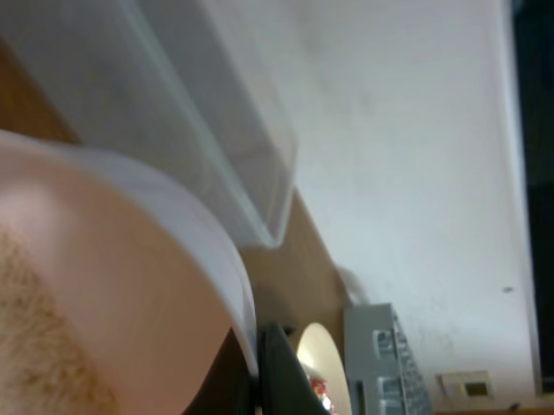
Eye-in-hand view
Input: distance camera the spot at 426,380
(in inches)
Output: 43.5 in
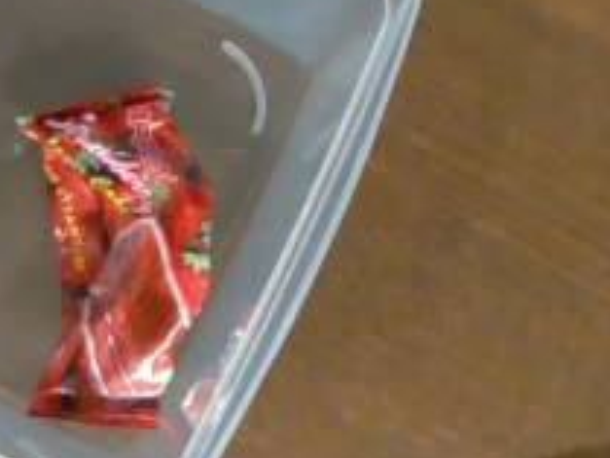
Input: distance camera the spot at 156,377
(in inches)
Output: 12.2 in
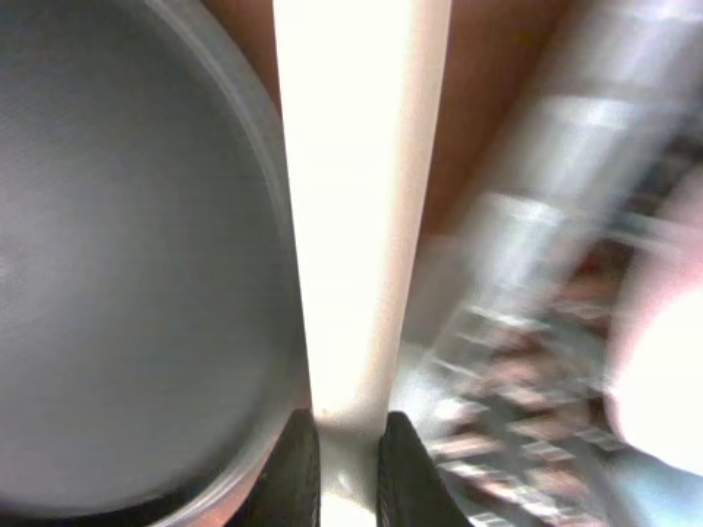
Input: distance camera the spot at 88,436
(in inches)
Output: 11.4 in
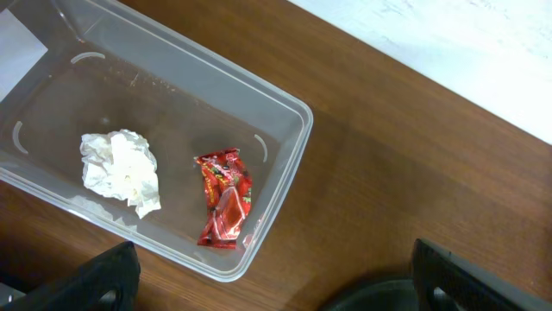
Input: distance camera the spot at 389,115
(in inches)
Output: 16.8 in
